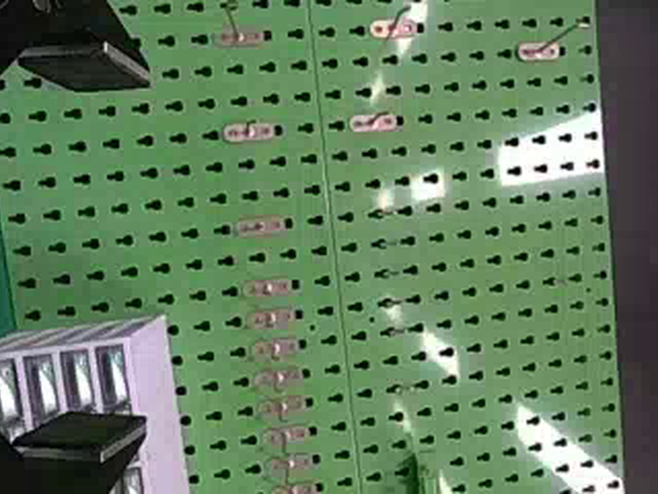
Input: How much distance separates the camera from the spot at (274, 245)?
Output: 0.728m.
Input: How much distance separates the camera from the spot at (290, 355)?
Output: 0.739m.
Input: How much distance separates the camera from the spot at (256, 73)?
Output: 0.711m.
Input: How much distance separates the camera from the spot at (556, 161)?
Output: 0.748m.
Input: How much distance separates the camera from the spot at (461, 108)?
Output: 0.733m.
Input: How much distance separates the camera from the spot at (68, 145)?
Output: 0.702m.
